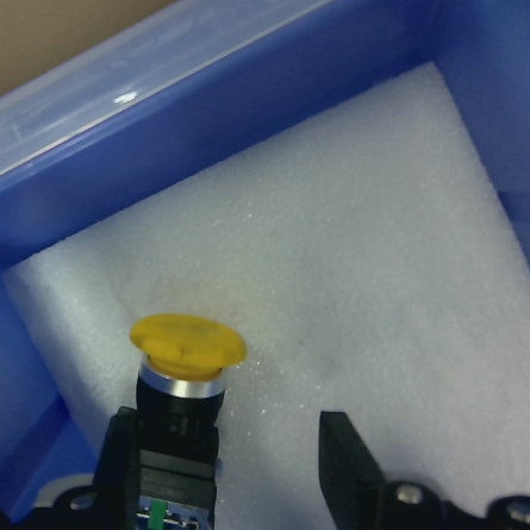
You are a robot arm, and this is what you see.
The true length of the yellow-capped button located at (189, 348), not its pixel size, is 4 cm.
